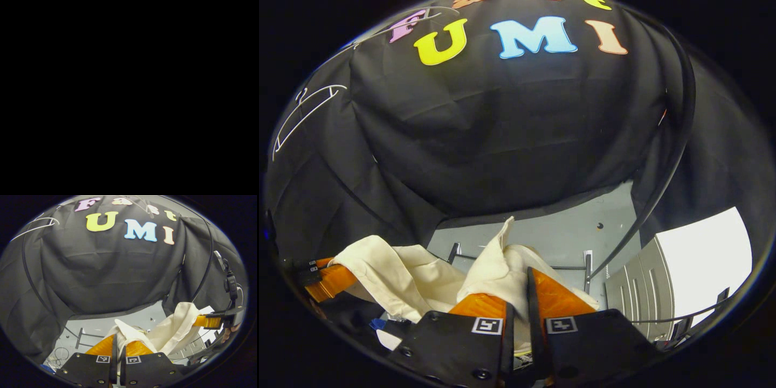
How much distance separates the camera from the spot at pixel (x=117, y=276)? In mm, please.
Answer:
Looks like 844 mm.
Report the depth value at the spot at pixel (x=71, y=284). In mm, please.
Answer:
It's 712 mm away.
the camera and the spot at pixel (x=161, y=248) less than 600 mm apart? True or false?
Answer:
False.
